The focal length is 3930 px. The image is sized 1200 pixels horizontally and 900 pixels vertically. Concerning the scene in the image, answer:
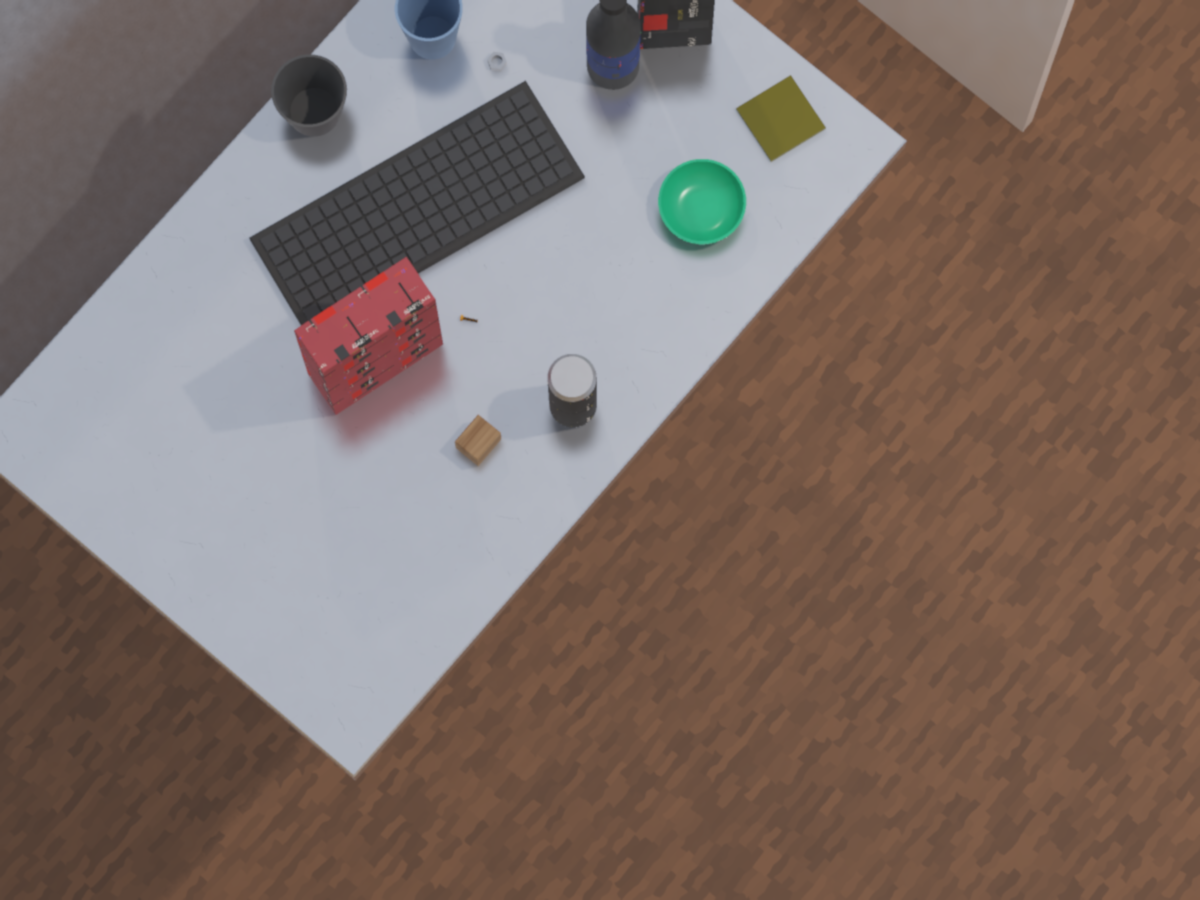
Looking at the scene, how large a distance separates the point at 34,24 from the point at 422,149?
0.468 m

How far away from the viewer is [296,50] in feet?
16.611

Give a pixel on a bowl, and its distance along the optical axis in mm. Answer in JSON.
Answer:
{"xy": [702, 201], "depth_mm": 4392}

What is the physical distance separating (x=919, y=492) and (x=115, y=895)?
3.758 feet

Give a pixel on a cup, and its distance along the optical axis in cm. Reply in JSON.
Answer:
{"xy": [430, 25], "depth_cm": 443.7}

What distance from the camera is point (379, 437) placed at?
4339 millimetres

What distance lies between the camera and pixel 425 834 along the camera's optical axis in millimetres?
4965

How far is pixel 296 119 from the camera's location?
4414mm

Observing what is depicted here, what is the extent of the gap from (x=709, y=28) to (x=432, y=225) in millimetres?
379

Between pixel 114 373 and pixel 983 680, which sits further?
pixel 983 680

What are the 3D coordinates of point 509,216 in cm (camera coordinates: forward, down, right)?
(437.9, -26.0, -10.1)

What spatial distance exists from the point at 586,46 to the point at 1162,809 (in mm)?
1312

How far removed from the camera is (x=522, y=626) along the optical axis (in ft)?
16.476

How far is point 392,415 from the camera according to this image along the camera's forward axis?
4.344m

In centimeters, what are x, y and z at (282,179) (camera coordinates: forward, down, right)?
(440.3, -30.3, -35.6)

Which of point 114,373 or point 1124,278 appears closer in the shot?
point 114,373

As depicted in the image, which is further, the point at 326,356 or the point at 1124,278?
the point at 1124,278

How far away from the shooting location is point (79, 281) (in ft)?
16.308

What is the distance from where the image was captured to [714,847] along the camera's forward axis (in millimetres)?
4960
